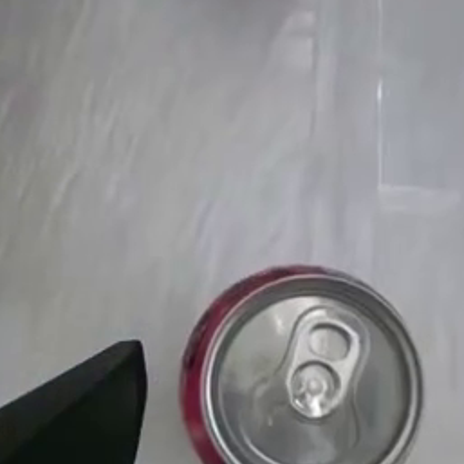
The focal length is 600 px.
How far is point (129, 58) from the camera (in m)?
0.29
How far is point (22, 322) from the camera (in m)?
0.26
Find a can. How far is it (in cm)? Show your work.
Position in the image: (300, 360)
Endpoints: (181, 389), (421, 389)
Span in the image = 421 − 181 = 240 px
Actual span ≈ 6.3 cm
Depth = focal length × actual span ÷ span in the image = 600 × 6.3 ÷ 240 = 15.8 cm
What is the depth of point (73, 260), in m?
0.27
